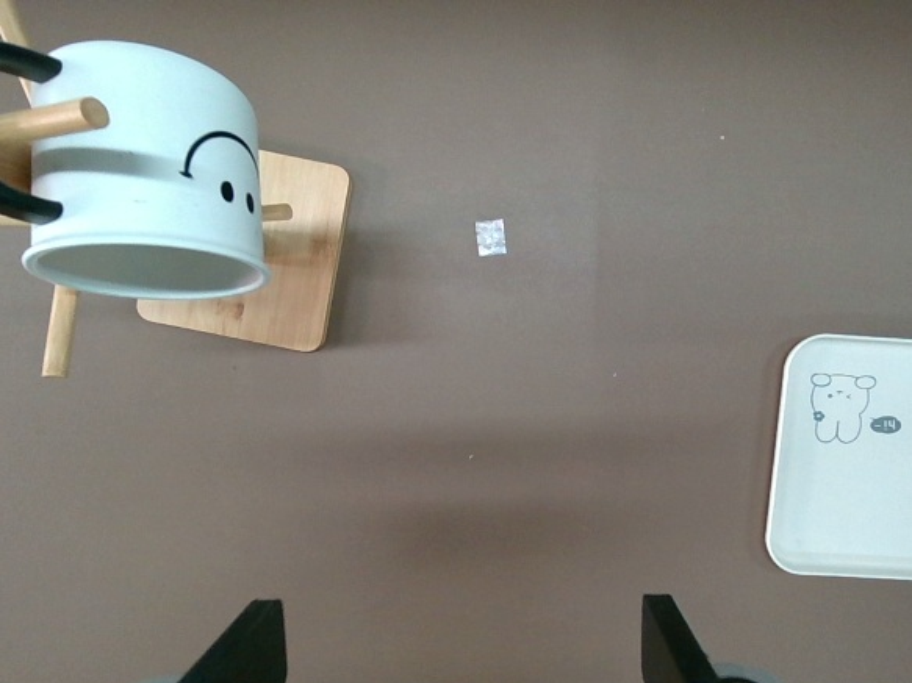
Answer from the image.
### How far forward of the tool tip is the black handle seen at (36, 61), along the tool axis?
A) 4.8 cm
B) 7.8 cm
B

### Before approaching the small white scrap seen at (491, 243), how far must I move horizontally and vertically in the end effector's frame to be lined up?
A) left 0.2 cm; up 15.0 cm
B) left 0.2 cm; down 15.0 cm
A

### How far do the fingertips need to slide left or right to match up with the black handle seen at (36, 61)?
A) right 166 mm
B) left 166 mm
B

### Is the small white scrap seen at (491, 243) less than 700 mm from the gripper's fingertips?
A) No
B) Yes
B

